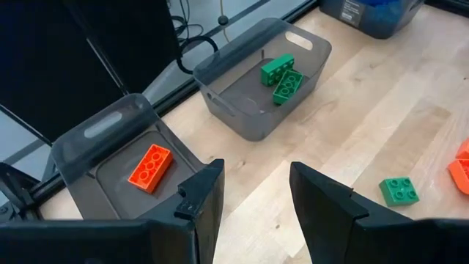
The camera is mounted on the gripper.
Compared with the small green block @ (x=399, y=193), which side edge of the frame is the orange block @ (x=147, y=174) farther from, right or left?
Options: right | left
right

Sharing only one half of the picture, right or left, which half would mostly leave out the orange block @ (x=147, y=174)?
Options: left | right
right

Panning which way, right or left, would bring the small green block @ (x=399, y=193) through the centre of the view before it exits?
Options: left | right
right

